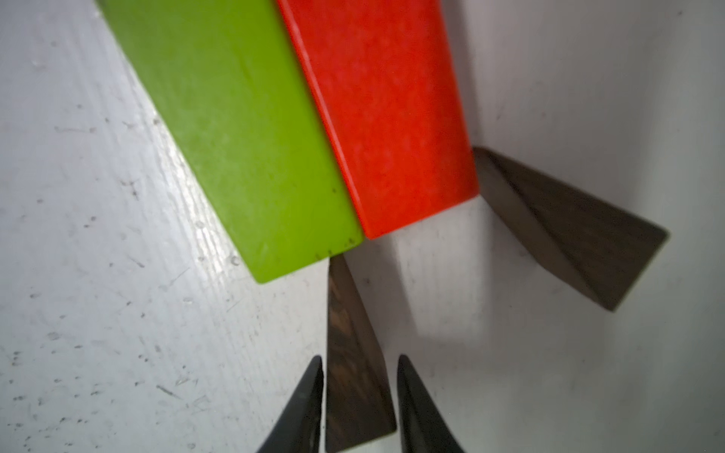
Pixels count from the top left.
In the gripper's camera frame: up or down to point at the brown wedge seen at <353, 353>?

up

